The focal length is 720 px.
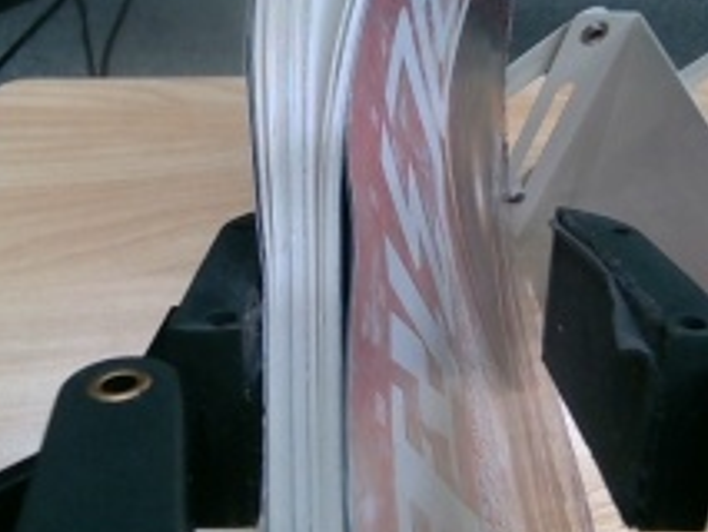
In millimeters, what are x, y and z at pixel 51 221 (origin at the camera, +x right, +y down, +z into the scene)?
(-146, -22, 346)

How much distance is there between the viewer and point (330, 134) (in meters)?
0.078

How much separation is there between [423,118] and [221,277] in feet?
0.154

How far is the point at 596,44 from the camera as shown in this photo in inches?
9.58

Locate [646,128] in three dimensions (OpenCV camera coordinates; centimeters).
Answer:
(9.8, -4.6, 24.0)

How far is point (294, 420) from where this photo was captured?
0.071 m

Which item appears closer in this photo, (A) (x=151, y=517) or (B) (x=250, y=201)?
(A) (x=151, y=517)

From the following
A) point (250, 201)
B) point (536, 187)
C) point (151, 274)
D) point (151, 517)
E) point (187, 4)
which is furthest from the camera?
point (187, 4)

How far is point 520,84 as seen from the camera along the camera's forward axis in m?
0.257

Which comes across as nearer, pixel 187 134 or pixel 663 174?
pixel 663 174

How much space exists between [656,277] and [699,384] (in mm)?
15

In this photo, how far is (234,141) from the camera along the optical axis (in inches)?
15.25

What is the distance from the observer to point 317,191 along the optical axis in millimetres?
77

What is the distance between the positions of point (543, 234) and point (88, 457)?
0.282 meters

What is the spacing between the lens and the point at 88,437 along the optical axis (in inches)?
2.51

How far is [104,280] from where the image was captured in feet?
1.089

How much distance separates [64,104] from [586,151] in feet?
0.896

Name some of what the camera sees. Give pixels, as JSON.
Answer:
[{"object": "magazine", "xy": [430, 161]}]
